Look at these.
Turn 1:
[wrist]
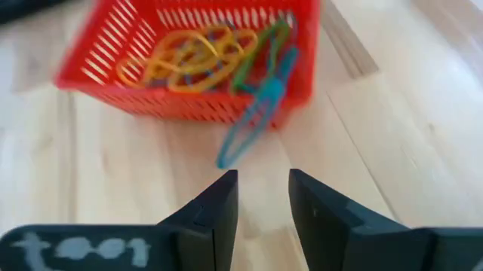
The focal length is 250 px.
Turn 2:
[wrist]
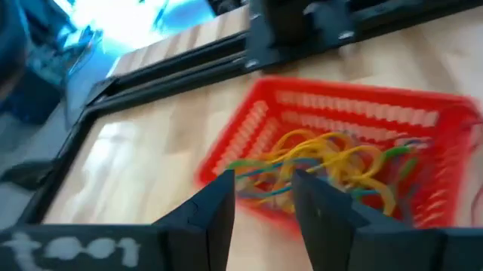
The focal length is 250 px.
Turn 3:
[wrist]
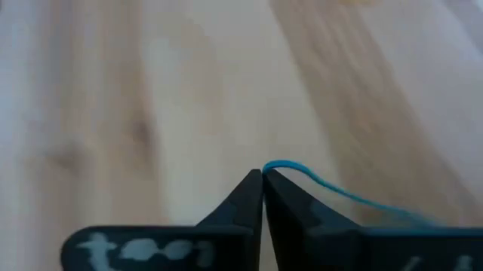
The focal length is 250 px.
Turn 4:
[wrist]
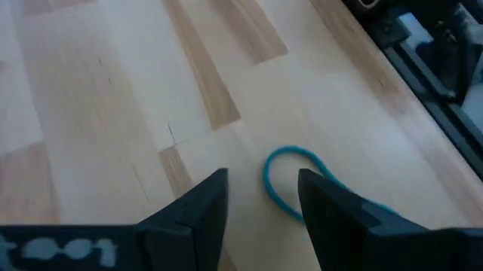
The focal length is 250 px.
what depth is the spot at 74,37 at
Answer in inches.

about 5.1 inches

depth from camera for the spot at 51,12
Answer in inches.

about 5.2 inches

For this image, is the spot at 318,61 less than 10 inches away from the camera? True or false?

true

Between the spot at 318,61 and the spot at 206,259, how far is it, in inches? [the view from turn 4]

about 4.7 inches

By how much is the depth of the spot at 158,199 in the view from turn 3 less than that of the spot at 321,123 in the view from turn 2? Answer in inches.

3.3 inches

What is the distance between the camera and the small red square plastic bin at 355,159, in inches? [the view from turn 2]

about 7.3 inches

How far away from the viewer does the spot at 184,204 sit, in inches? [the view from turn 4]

about 2.8 inches

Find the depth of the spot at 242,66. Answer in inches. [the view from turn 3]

about 5.7 inches

